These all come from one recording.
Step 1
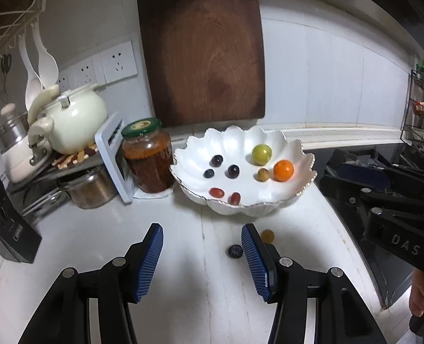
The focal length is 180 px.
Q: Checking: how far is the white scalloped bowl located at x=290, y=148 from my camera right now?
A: around 0.394 m
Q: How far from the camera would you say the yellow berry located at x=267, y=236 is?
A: around 0.256 m
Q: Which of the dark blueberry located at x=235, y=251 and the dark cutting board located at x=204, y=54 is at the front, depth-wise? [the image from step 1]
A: the dark blueberry
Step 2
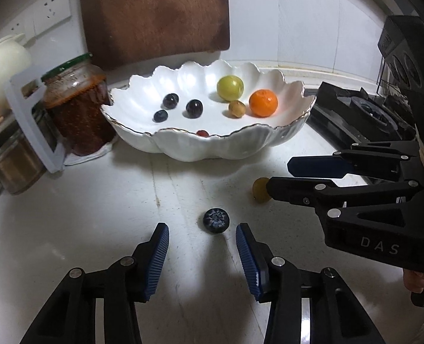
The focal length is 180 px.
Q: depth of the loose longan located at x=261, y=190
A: around 0.161 m
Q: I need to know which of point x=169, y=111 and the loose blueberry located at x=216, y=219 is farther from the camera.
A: point x=169, y=111
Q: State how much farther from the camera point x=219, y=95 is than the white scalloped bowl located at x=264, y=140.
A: around 0.148 m
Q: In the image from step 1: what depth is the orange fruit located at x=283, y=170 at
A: around 0.348 m
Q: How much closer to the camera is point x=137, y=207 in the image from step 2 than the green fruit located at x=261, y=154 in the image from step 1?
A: 0.225 m
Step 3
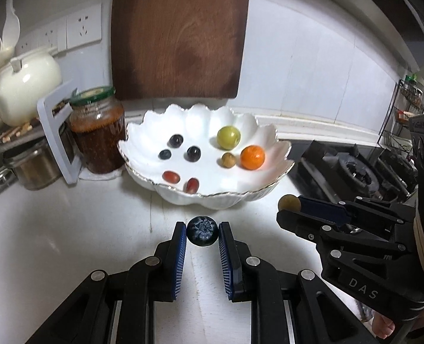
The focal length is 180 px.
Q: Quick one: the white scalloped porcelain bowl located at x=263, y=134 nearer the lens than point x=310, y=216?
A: no
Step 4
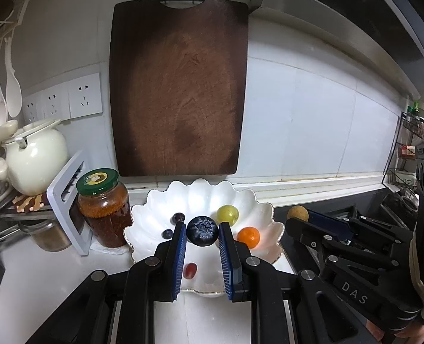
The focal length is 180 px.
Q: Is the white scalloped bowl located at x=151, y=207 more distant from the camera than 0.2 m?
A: yes
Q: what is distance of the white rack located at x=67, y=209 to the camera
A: around 0.230 m
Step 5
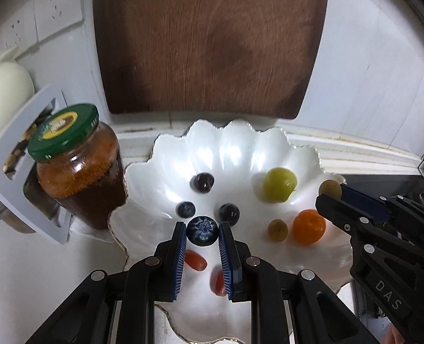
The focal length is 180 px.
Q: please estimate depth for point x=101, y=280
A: around 0.055 m
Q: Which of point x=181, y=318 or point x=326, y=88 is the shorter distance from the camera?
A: point x=181, y=318
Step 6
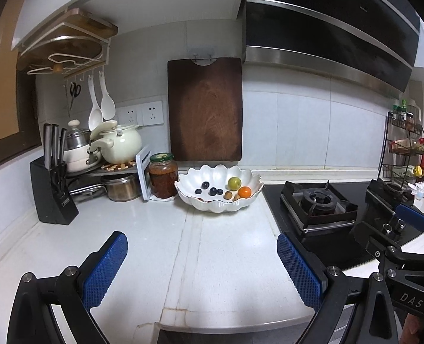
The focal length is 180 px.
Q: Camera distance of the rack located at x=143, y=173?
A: around 0.561 m
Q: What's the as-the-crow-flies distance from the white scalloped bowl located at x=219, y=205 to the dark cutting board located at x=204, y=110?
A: around 0.352 m
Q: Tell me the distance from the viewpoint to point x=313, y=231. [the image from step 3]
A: around 0.110 m
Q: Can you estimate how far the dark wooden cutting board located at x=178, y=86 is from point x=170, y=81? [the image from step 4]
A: around 0.016 m
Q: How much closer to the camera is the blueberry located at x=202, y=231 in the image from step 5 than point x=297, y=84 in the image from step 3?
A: 0.304 m
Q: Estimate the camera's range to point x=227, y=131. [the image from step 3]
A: around 0.348 m
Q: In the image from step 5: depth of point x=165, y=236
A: around 0.197 m
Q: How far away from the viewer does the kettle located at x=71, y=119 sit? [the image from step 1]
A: around 0.258 m
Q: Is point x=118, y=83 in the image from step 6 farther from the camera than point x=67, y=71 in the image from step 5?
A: yes
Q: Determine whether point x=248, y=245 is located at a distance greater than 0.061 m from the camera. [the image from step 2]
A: yes
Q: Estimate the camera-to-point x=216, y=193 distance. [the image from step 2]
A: around 0.179 m
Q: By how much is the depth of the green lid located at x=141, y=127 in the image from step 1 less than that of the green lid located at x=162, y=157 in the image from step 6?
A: 0.274 m
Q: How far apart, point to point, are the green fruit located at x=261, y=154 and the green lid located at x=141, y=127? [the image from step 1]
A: around 0.260 m
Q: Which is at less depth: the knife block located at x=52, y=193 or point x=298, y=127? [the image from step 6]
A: the knife block located at x=52, y=193
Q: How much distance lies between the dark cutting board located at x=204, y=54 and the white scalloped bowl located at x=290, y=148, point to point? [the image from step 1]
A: around 0.287 m
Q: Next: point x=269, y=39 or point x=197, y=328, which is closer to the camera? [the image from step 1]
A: point x=197, y=328
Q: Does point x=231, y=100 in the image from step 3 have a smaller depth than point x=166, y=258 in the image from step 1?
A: no
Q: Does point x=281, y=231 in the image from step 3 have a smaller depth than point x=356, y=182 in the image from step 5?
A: yes
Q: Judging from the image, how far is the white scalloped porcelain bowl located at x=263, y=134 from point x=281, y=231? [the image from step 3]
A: around 0.202 m
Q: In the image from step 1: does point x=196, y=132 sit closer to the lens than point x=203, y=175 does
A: no
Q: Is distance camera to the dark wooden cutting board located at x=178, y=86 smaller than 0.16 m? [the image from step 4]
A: no
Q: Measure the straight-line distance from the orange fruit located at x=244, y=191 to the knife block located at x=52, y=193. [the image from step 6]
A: around 0.616 m
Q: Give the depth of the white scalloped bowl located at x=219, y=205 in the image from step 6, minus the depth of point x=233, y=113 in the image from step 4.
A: 0.115 m
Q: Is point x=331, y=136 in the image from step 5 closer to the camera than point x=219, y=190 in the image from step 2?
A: no
